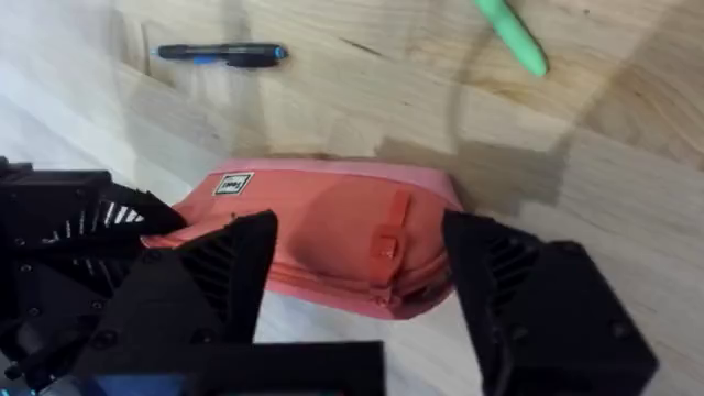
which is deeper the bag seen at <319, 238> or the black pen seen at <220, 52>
black pen
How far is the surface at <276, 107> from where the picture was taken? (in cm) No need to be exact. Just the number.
30
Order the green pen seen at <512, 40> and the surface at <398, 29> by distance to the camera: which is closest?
green pen seen at <512, 40>
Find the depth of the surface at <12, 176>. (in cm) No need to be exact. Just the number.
25
